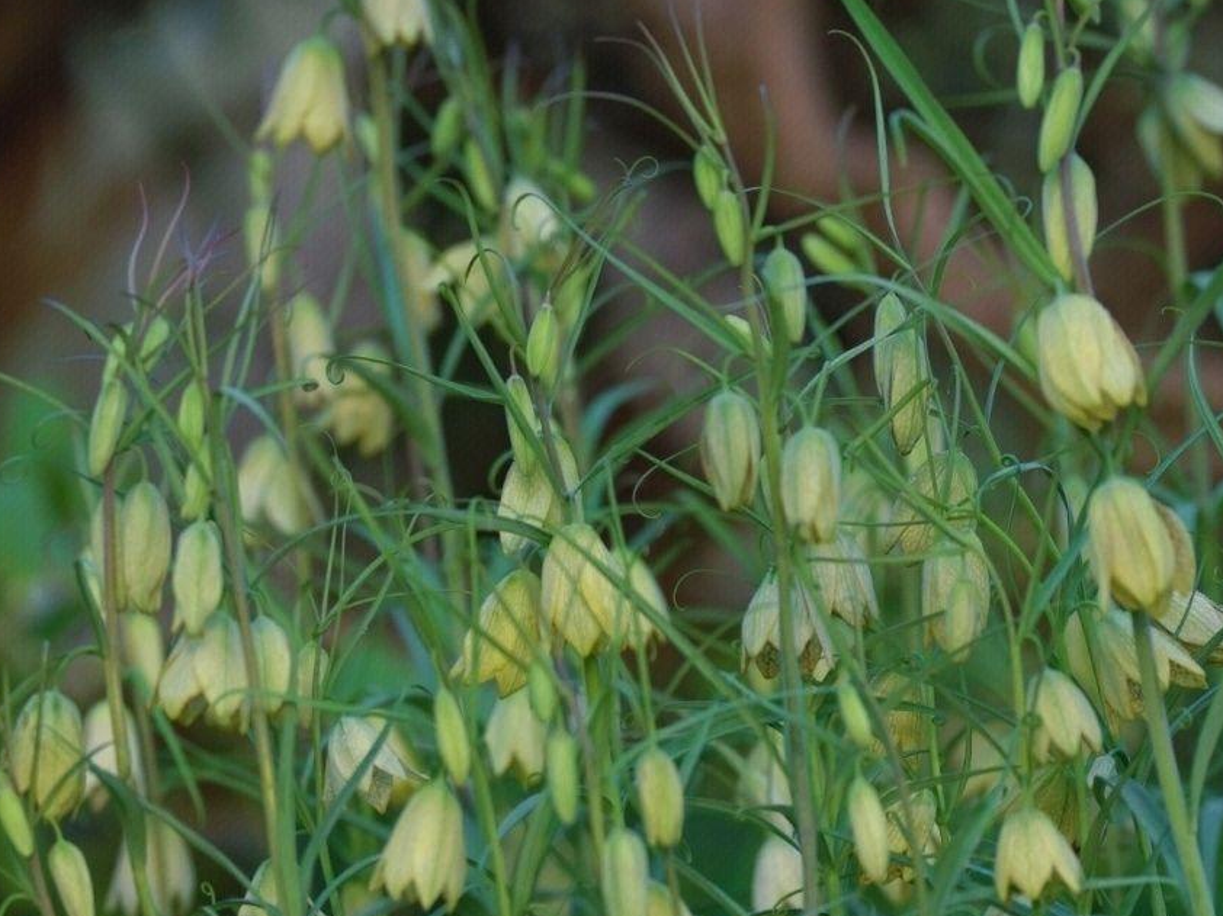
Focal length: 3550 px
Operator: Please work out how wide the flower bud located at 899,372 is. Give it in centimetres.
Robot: 1.2 cm
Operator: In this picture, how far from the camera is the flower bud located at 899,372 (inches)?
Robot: 30.8 in
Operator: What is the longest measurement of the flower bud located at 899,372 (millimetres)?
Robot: 35 mm
